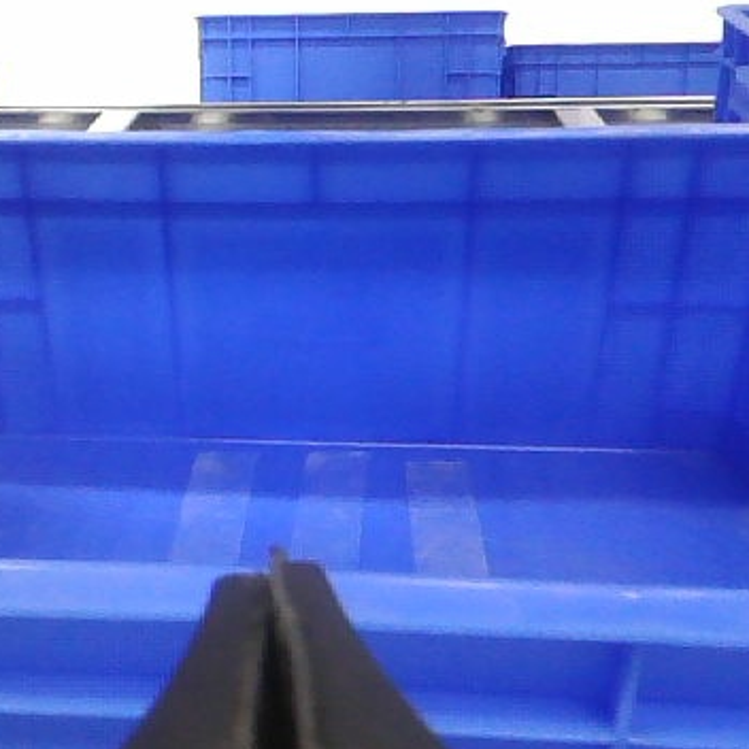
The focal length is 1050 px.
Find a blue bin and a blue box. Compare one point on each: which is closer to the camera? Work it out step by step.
Blue bin: pixel (586, 401), depth: about 50.6 cm
Blue box: pixel (339, 56), depth: about 147.4 cm
Compare the depths: 50.6 < 147.4
Answer: blue bin
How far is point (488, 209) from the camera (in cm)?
46.7
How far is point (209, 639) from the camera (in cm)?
9.5
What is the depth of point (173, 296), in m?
0.501
